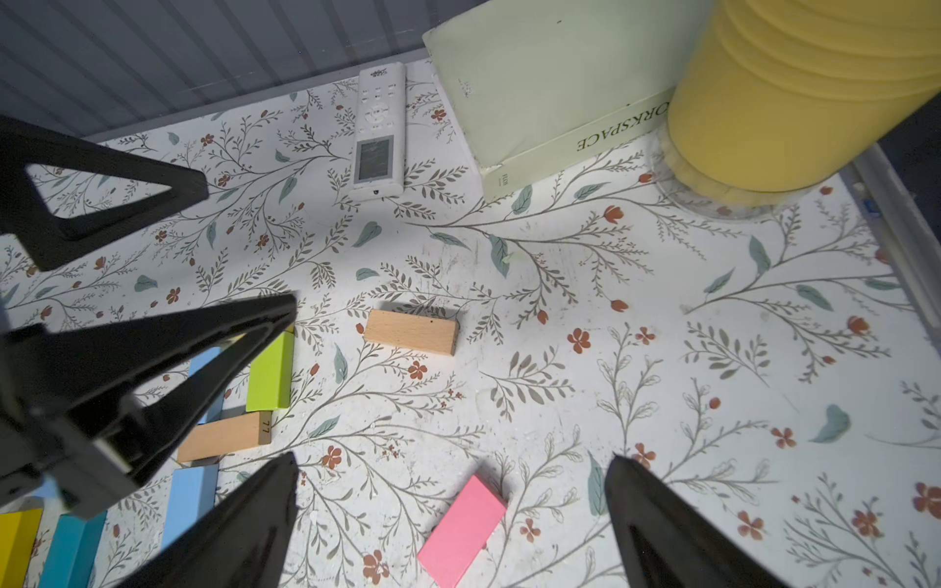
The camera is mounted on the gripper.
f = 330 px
(1) From the gripper's fingertips, what is the position of the white remote, in metres? Axes: x right, y forward, z up.
Solution: (-0.081, 0.253, 0.231)
